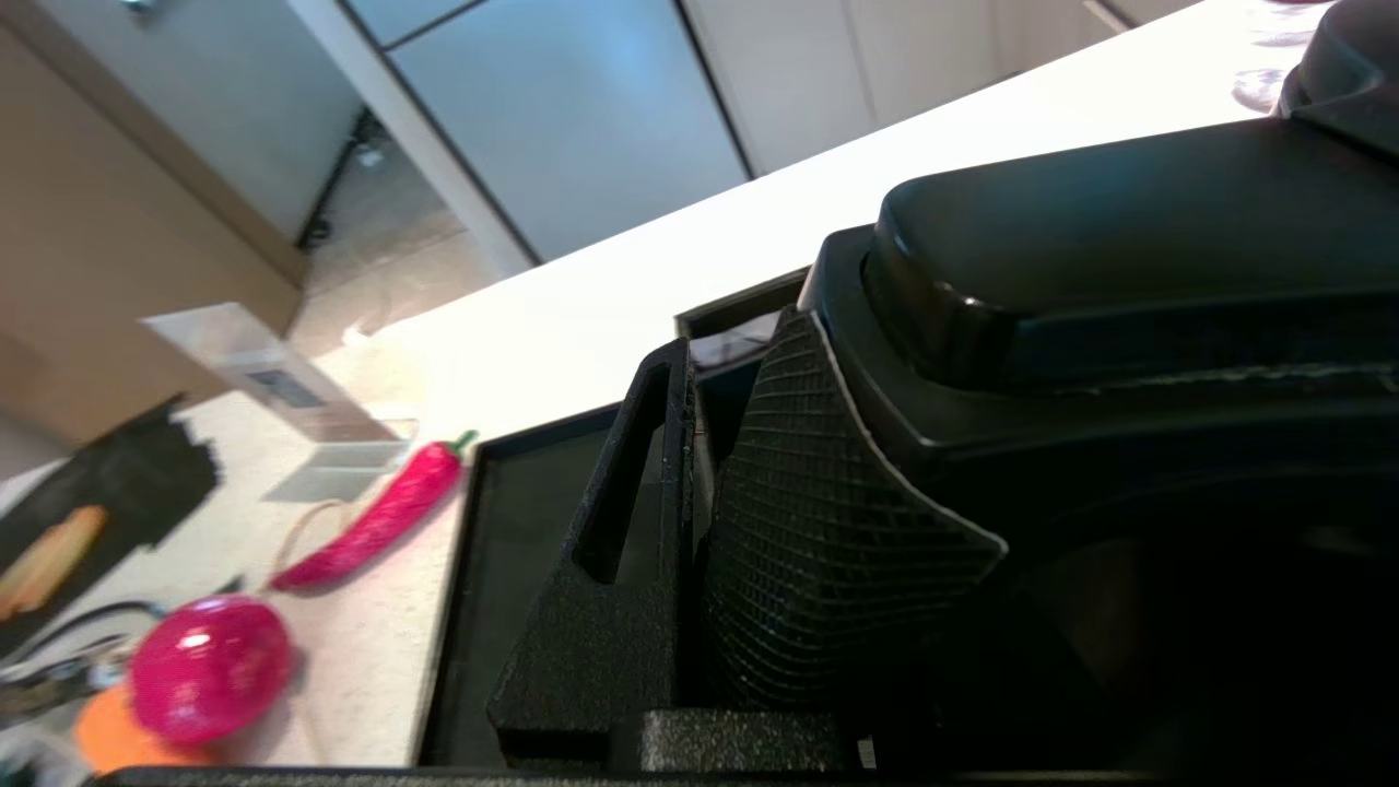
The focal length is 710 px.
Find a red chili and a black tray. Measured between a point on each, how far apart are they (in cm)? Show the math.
Red chili: at (377, 513), depth ≈ 47.2 cm
Black tray: at (493, 548), depth ≈ 43.9 cm
Gap in the image plane ≈ 8.9 cm
Depth gap = 47.2 - 43.9 = 3.3 cm
Distance = √(gap in the image plane² + depth gap²) = √(8.9² + 3.3²) = 9.5 cm
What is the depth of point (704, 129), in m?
1.75
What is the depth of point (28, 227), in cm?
207.0
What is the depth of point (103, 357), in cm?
218.3
